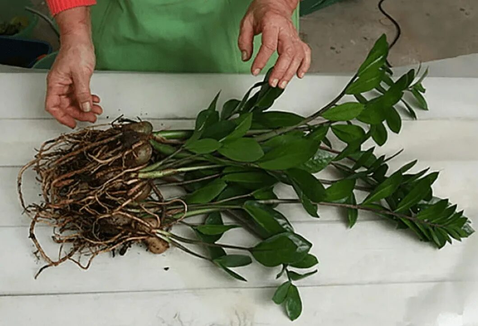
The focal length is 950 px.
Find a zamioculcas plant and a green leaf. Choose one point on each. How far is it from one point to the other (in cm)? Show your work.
Zamioculcas plant: at (239, 179), depth: about 156.9 cm
Green leaf: at (281, 249), depth: about 148.1 cm
Difference in the image plane: about 12.6 cm
Depth difference = 156.9 - 148.1 = 8.8 cm
Straight-line distance = sqrt(difference in the image plane^2 + depth difference^2) = sqrt(12.6^2 + 8.8^2) = 15.4 cm
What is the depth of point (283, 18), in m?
1.581
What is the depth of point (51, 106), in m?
1.635
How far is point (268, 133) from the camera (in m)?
1.595
